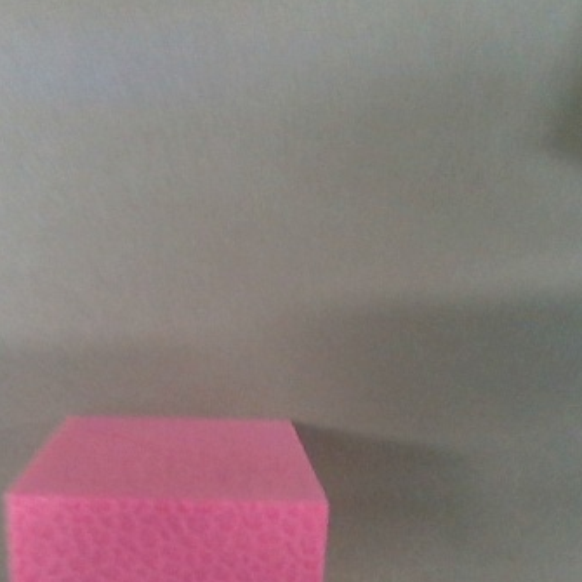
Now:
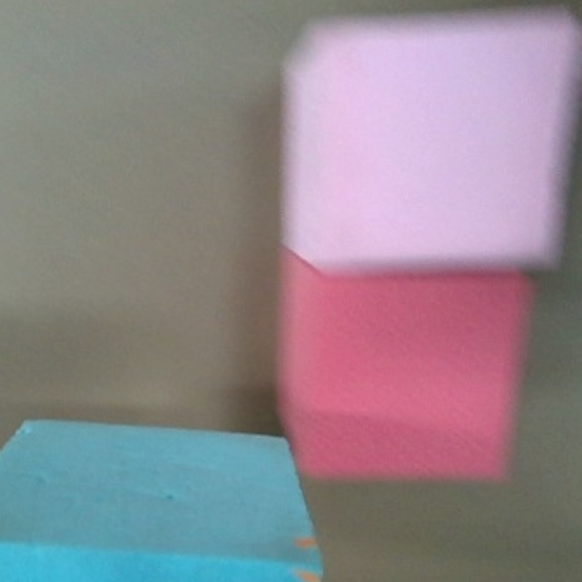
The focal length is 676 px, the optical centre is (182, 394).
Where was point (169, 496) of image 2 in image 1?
moved
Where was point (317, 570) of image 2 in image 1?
moved
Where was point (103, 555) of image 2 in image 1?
moved
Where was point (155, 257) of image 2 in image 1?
out of view
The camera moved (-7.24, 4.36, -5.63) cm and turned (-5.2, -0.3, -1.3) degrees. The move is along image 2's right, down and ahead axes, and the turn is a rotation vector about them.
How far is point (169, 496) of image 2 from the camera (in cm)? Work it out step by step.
In image 1: it moved, so can't triangulate
Estimated depth ≈ 12.1 cm
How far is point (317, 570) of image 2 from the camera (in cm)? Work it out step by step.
In image 1: it moved, so can't triangulate
Estimated depth ≈ 10.3 cm
